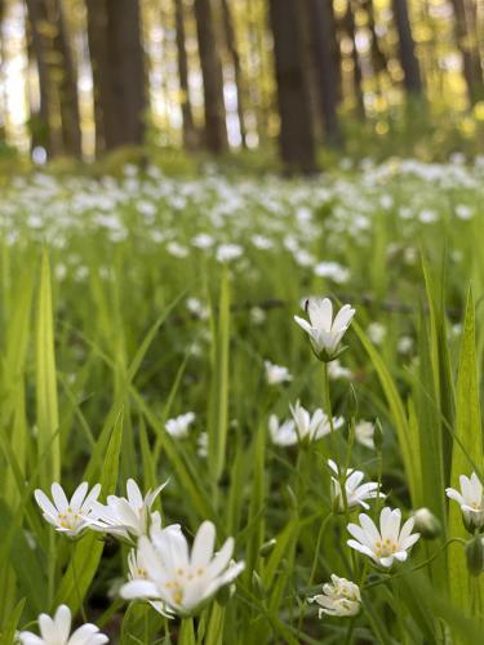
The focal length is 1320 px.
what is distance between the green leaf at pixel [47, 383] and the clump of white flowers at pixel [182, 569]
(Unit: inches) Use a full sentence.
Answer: The clump of white flowers at pixel [182, 569] lies at a distance from the green leaf at pixel [47, 383] of about 9.3 inches.
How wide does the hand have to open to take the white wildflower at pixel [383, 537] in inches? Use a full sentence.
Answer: The real-world width of the white wildflower at pixel [383, 537] is close to 0.8 inches.
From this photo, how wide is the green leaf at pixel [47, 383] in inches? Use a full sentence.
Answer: The green leaf at pixel [47, 383] is roughly 0.3 inches across.
